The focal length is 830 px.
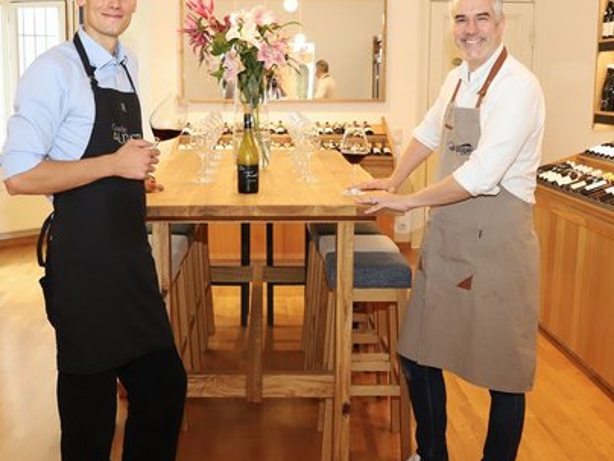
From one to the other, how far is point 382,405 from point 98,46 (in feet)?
7.57

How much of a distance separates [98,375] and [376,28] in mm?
5592

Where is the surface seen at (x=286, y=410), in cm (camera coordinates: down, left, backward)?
(82, 10, -385)

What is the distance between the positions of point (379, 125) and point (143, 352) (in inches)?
209

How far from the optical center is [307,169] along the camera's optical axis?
3513mm

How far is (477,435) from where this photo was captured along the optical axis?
361cm

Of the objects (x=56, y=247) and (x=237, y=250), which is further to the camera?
(x=237, y=250)

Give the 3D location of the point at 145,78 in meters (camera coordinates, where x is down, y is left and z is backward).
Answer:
(-1.37, 1.45, -7.41)

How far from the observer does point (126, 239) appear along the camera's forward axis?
234 centimetres

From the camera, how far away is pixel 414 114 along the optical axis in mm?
7521

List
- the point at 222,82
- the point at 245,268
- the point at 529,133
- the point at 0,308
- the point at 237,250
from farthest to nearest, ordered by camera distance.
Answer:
1. the point at 237,250
2. the point at 0,308
3. the point at 245,268
4. the point at 222,82
5. the point at 529,133

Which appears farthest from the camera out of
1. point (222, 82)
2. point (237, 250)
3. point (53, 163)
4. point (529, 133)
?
point (237, 250)

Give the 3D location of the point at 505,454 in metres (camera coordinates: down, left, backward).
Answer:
(0.76, -0.68, -2.91)

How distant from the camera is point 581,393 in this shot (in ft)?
13.6

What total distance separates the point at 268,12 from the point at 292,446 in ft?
5.69

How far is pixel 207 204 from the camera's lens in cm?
277

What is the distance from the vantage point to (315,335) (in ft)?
12.8

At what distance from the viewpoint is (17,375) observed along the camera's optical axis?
13.9ft

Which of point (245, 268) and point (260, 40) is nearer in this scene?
point (260, 40)

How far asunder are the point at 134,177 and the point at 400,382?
1.54 metres

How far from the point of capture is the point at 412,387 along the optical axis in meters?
3.00

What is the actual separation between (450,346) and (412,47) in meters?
5.04

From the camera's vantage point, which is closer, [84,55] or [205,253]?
[84,55]
